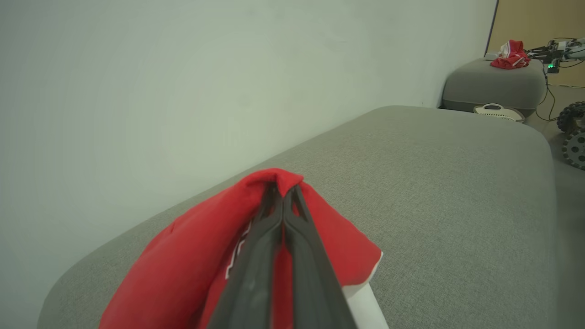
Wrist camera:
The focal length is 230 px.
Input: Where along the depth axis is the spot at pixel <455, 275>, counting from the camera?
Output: Around 22.6 centimetres.
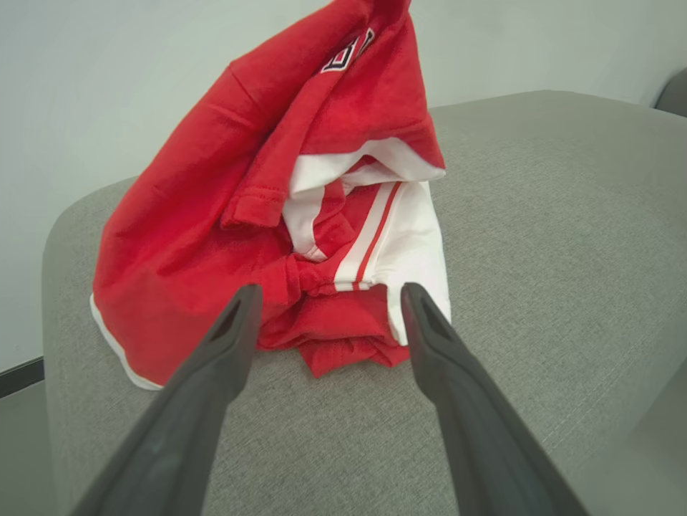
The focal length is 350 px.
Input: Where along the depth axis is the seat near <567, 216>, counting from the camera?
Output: Around 32.3 centimetres.
